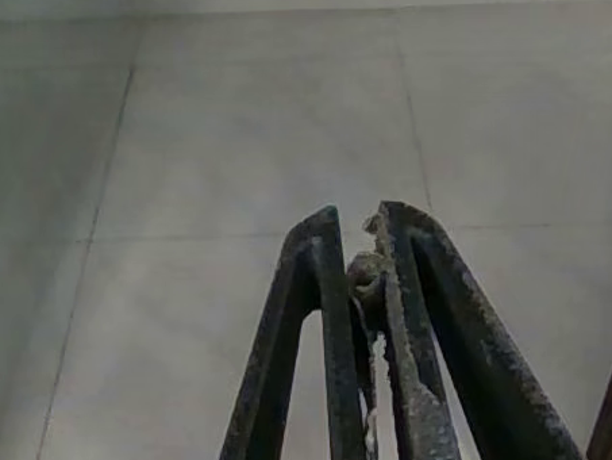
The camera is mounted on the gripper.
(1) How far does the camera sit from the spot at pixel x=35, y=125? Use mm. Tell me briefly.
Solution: In this image, the depth of the spot at pixel x=35, y=125 is roughly 1581 mm.
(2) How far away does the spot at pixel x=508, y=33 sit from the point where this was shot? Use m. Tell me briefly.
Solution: In camera coordinates, the spot at pixel x=508, y=33 has a depth of 1.768 m.
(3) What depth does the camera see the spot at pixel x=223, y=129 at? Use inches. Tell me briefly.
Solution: The spot at pixel x=223, y=129 lies at roughly 61.6 in from the camera.
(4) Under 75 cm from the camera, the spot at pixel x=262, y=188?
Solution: nope
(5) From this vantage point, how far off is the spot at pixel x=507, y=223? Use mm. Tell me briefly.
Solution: The spot at pixel x=507, y=223 appears at a camera distance of 1391 mm.
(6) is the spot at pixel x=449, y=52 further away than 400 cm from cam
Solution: nope
